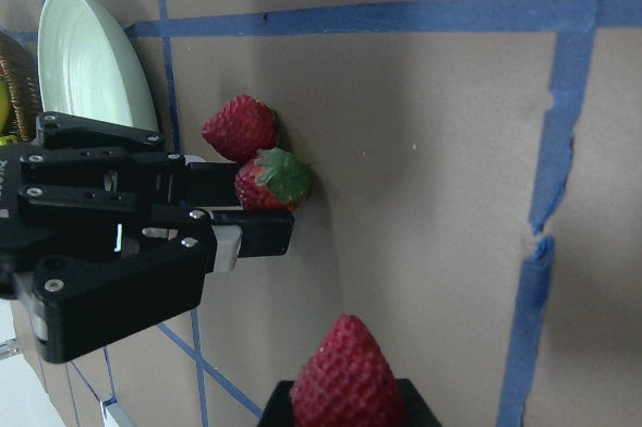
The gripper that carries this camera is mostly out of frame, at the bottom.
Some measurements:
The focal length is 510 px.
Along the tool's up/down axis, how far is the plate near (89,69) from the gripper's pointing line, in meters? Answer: Shift 0.157 meters up to line up.
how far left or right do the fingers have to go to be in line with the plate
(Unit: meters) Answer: Looks like 0.184 meters left.
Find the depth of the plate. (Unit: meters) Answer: Around 0.395 meters.
